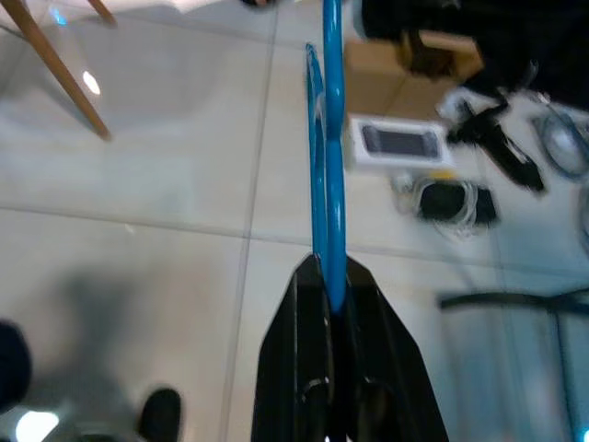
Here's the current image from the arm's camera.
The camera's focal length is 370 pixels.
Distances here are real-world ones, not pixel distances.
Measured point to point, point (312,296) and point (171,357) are 70cm apart.
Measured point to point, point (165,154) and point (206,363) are 46cm apart.
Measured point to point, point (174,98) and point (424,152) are 62cm apart.
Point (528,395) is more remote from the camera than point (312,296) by 73cm.
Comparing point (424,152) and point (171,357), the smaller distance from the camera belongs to point (171,357).
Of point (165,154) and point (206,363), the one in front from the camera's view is point (206,363).
